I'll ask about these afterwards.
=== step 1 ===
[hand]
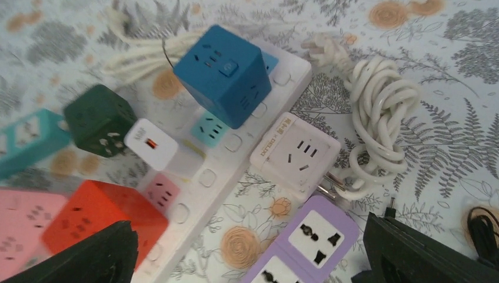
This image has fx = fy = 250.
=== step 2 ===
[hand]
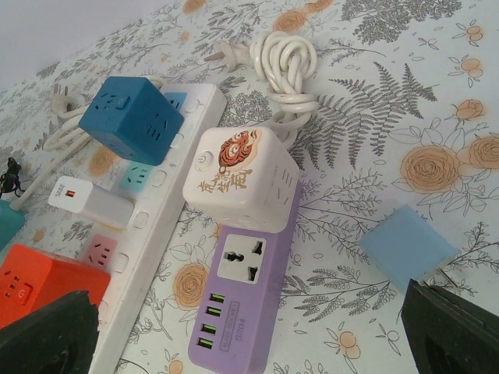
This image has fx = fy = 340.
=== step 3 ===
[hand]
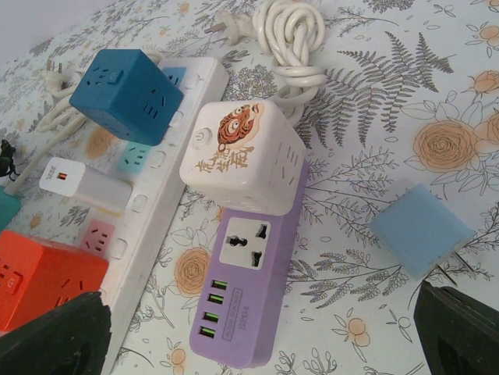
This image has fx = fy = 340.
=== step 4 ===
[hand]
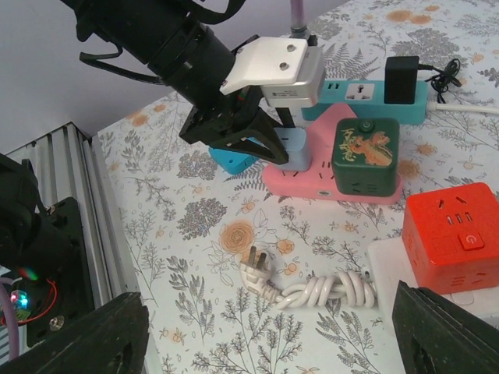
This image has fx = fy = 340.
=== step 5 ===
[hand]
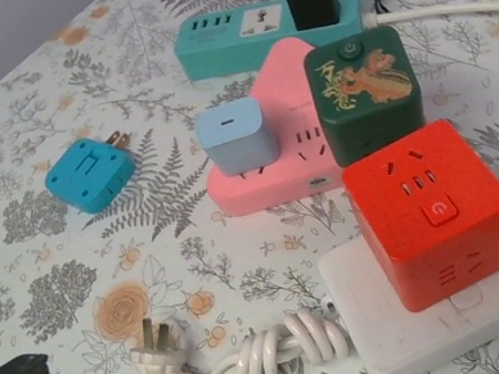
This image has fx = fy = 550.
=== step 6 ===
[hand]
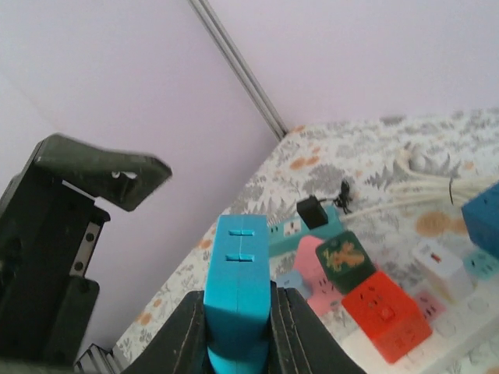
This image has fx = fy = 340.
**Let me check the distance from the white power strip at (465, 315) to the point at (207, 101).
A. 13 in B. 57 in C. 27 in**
C. 27 in

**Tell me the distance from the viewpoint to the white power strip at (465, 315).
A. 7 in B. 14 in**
B. 14 in

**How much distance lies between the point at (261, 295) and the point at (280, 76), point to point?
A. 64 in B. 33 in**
B. 33 in

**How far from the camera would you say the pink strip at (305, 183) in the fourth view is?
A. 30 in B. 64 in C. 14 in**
C. 14 in

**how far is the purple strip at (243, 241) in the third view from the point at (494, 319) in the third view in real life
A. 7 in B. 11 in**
A. 7 in

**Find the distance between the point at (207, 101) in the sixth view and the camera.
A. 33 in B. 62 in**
A. 33 in

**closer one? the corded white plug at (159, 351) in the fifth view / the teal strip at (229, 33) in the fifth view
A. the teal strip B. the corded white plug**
B. the corded white plug

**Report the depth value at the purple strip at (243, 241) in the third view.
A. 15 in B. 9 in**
B. 9 in

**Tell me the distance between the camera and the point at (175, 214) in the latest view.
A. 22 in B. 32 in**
B. 32 in

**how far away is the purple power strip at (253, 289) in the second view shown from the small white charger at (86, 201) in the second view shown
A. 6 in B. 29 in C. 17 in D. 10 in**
A. 6 in

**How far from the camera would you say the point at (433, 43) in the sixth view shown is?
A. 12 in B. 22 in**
B. 22 in

